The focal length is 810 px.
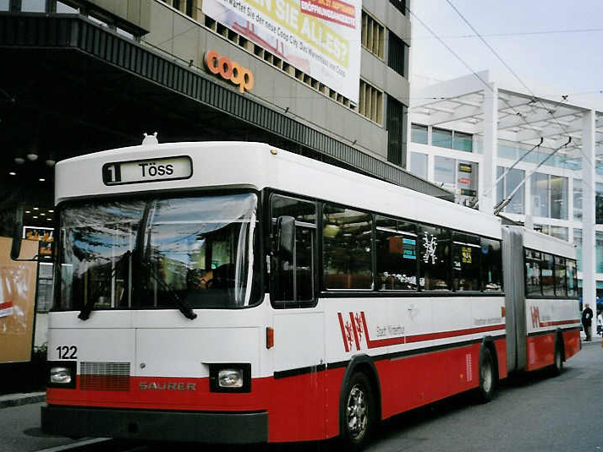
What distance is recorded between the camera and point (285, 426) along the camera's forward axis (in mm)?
7354

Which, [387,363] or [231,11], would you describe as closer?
[387,363]

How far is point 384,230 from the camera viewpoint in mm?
9732

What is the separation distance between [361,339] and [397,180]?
604 inches

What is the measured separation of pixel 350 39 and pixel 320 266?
655 inches

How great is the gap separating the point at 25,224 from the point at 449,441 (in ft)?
26.8

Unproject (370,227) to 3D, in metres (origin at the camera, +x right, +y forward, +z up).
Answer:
(0.79, 9.37, -0.02)

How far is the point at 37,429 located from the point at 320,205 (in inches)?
173

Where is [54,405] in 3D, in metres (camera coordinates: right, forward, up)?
(-2.35, 7.63, -1.70)

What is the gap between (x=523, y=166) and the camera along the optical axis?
53.1 metres

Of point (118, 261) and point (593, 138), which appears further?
point (593, 138)

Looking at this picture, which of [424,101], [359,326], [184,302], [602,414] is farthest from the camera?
[424,101]

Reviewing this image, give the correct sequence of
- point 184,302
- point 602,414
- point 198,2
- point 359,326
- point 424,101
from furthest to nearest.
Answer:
point 424,101
point 198,2
point 602,414
point 359,326
point 184,302

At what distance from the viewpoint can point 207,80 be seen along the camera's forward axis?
14.0 metres

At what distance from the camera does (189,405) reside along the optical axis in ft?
23.2

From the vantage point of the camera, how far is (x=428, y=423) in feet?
36.3

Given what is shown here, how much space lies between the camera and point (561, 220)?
179 ft

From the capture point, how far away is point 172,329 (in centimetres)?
723

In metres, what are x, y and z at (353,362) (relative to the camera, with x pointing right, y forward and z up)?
(0.56, 8.65, -1.45)

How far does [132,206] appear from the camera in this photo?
7.61m

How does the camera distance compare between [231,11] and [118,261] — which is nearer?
[118,261]

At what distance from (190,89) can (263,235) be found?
22.9 ft

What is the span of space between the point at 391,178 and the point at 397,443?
14.6m
